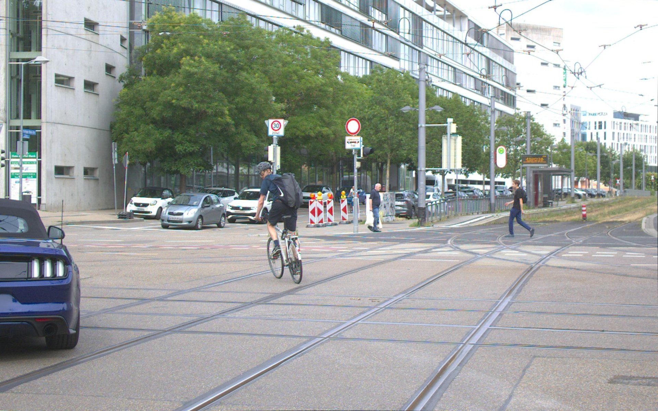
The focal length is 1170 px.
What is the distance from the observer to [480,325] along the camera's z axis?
1305 centimetres

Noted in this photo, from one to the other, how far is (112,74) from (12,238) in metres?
52.3

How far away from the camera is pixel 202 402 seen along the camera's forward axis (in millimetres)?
8370

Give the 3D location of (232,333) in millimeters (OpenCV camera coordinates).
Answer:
(-986, 1373, 12260)

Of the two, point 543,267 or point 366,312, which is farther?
point 543,267

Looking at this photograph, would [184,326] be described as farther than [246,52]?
No

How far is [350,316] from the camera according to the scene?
14.0 meters

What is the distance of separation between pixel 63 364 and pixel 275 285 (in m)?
8.64

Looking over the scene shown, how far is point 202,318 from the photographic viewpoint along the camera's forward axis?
13.4m

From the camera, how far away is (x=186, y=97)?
187 feet

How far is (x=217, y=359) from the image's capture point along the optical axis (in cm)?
1037

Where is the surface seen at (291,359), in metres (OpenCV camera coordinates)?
(-0.31, 1.40, 10.43)

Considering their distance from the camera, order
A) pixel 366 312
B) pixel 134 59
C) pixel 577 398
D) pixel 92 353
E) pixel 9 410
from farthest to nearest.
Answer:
pixel 134 59 > pixel 366 312 > pixel 92 353 > pixel 577 398 > pixel 9 410

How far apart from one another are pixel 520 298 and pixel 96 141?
146 ft

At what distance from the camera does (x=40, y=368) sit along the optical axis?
983cm

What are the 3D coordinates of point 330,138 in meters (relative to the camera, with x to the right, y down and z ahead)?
(0.20, -3.99, 74.46)

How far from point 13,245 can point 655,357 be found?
5.79 meters

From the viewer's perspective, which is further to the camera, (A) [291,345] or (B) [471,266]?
(B) [471,266]

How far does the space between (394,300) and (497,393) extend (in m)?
7.23

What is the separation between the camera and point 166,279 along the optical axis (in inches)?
768

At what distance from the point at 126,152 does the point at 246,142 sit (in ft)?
24.5

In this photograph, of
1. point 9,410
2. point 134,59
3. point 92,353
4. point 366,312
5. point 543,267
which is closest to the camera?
point 9,410

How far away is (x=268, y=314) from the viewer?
14.1 meters
